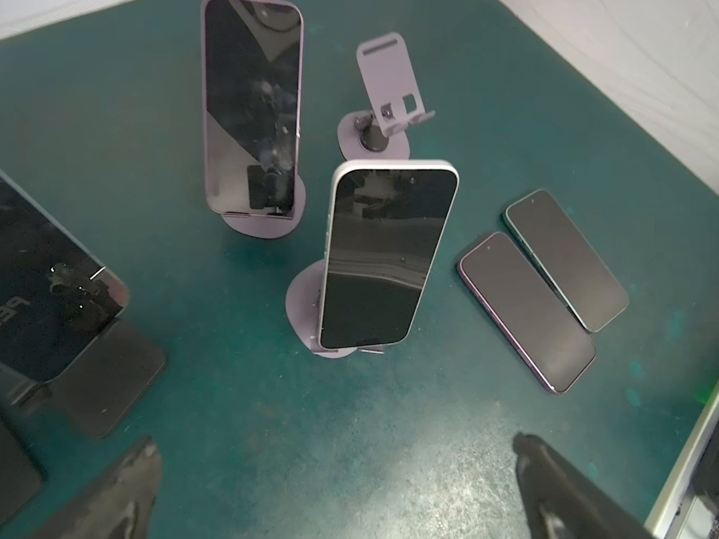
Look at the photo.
[request] Is the phone @ 392,198 positioned to the left or right of the gripper in this frame? Return JSON.
[reply] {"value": "right"}
[request] How far ahead, along the approach direction, is the phone @ 392,198 from the gripper fingers (centimetres)? Return JSON.
[reply] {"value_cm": 12.9}
[request] teleop check: sideways distance from claw to the lilac stand @ 305,288 (centimetres)? Return JSON. Count left as positive.
[reply] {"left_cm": 2.5}
[request] To get the phone @ 392,198 straight ahead of the gripper, up or down in its camera view? Return JSON.
[reply] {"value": "up"}
[request] What forward advance puts the fingertips level with the lilac stand @ 305,288 (centimetres)? Return JSON.
[reply] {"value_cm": 22.4}
